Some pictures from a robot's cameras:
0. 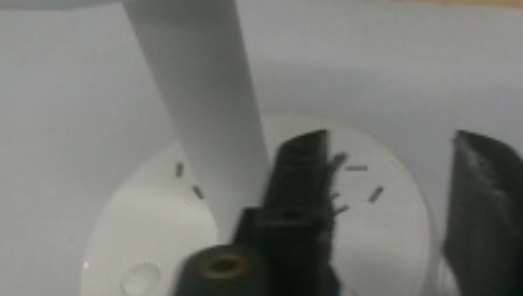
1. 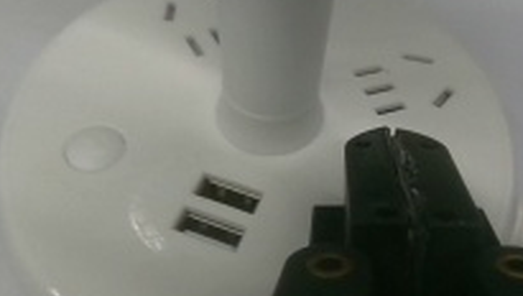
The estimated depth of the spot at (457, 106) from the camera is 13cm.
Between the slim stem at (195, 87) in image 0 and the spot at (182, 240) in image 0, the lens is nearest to the slim stem at (195, 87) in image 0.
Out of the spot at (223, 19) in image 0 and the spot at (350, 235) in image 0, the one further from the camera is the spot at (350, 235) in image 0.
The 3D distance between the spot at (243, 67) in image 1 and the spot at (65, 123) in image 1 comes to 4cm.
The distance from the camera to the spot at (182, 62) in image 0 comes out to 13cm.
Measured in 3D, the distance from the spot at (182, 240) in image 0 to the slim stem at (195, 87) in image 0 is 7cm.
